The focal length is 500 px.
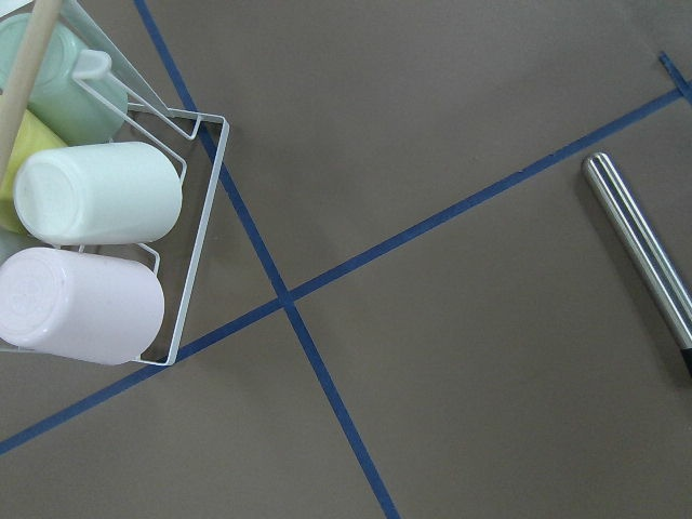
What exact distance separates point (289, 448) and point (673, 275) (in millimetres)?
342

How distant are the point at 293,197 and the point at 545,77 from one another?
254 millimetres

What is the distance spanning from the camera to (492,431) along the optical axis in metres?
0.405

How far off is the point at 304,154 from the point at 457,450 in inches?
11.28

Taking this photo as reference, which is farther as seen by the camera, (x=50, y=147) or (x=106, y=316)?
(x=50, y=147)

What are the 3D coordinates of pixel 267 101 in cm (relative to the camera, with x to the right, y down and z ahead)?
(-7.4, -15.2, 47.3)

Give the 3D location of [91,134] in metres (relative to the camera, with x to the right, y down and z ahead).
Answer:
(-0.191, -0.096, 0.375)

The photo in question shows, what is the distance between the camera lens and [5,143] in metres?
0.298

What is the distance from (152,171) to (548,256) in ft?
1.052

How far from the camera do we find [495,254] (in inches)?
16.96

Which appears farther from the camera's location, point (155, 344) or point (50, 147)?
point (155, 344)

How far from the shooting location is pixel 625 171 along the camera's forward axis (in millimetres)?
436

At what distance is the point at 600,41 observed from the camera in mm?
460

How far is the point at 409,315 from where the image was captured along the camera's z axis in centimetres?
42.7

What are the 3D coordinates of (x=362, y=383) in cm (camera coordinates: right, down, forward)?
(1.3, 10.1, 41.9)

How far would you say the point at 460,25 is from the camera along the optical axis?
0.473 meters

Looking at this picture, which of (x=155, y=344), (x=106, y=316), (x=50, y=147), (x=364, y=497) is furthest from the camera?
(x=155, y=344)

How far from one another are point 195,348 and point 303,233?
13.7 centimetres

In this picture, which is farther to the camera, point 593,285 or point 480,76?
point 480,76

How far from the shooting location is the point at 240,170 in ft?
1.516

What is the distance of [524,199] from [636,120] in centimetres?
12.4

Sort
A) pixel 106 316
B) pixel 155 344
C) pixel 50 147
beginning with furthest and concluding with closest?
pixel 155 344
pixel 50 147
pixel 106 316

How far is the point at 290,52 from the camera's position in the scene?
1.575ft
